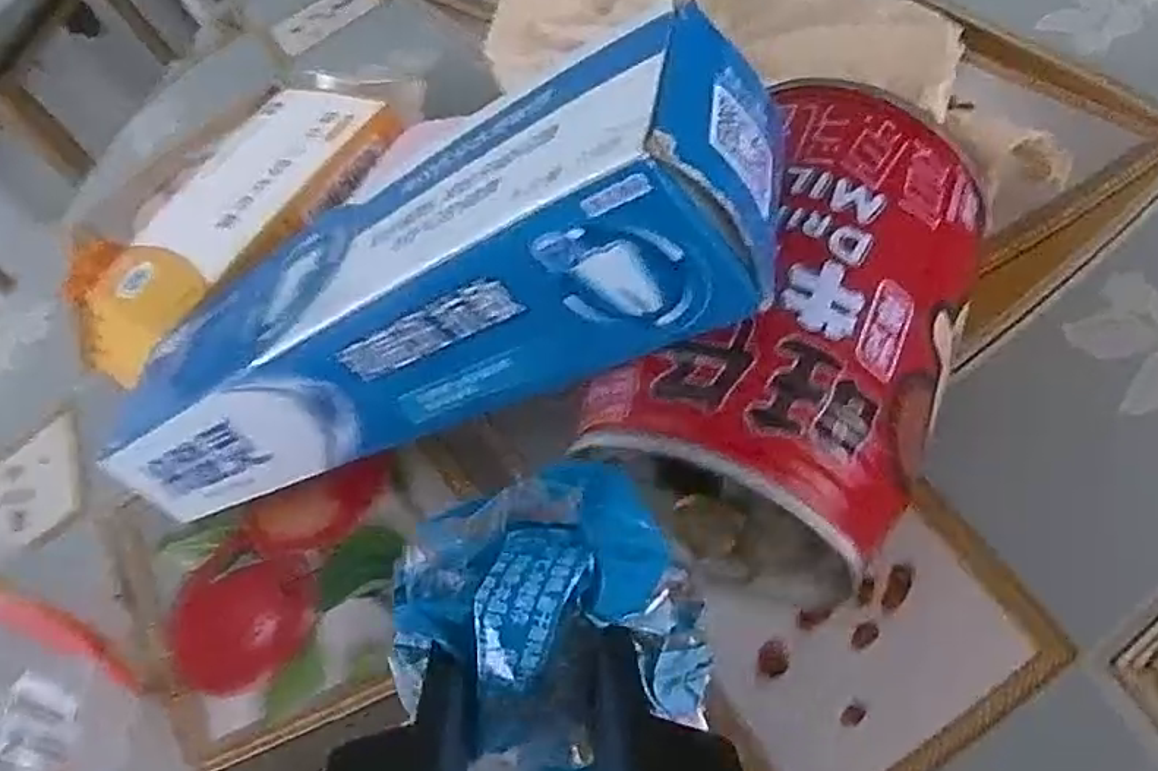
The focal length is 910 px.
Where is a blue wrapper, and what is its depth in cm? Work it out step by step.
Position in the image: (504, 580)
Edge pixels: (399, 690), (683, 567)
Size in pixels = √((683 − 399)² + (690 − 567)²) = 309 px
Physical size ≈ 4.0 cm
Depth = focal length × physical size / size in pixels = 910 × 4.0 / 309 = 11.8 cm
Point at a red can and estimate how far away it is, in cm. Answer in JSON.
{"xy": [797, 414], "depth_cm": 13.7}
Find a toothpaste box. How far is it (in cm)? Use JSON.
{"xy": [593, 223], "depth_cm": 12.7}
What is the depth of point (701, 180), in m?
0.120
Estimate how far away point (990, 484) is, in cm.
17.4
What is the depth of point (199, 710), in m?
0.228
